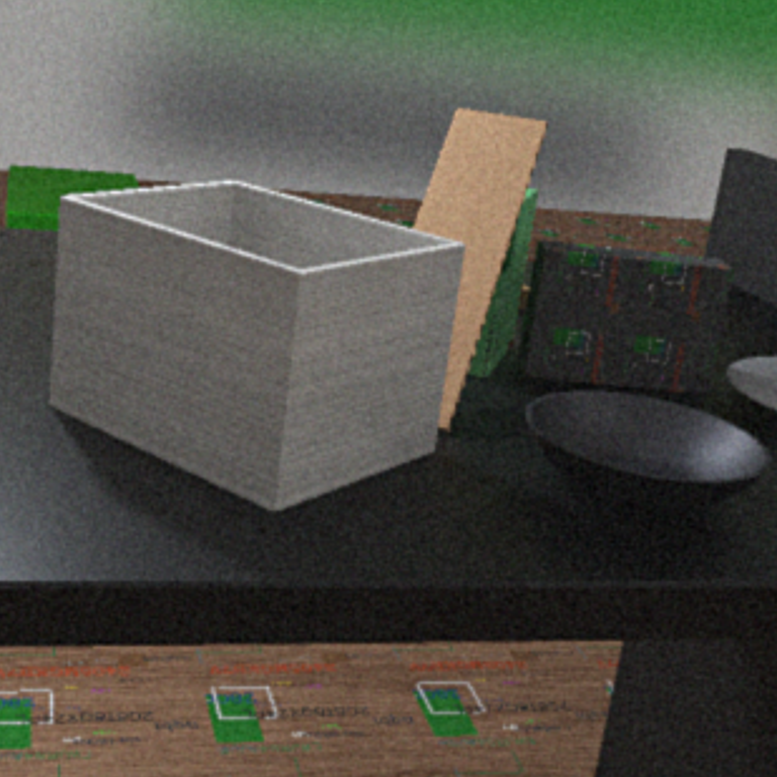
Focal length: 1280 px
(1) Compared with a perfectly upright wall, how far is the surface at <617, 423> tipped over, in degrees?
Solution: 41
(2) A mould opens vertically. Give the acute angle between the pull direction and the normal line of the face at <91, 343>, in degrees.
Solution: 90
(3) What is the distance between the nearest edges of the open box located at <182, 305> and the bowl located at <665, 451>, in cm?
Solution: 4.3
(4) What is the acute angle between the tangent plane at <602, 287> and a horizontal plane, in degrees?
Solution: 90
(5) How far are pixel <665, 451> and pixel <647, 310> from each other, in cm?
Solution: 14.6
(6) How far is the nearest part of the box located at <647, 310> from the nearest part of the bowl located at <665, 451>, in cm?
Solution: 11.1
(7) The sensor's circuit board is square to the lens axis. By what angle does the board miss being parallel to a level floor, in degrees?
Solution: 71
